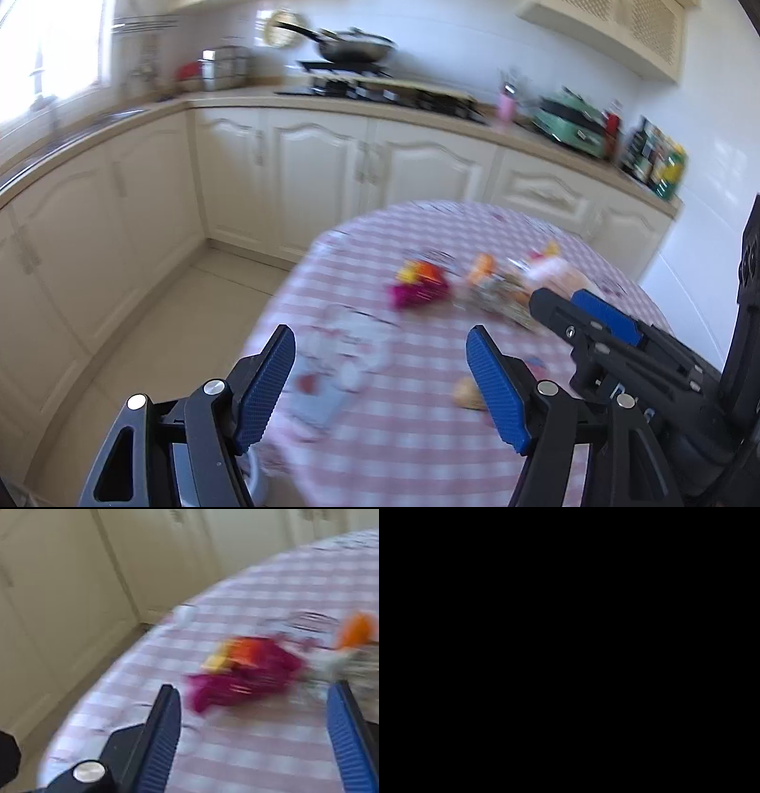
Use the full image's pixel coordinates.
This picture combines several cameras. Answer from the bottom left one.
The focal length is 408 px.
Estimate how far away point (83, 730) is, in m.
0.273
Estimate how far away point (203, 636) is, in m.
0.343
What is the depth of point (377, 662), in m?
0.227
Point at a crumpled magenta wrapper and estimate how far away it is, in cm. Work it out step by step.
Location: (248, 675)
Edge pixels: (186, 685), (296, 655)
Span in the image = √((296 - 186)² + (685 - 655)²) = 114 px
Real span ≈ 7.8 cm
Distance from the camera = focal length × real span / span in the image = 408 × 7.8 / 114 = 27.9 cm
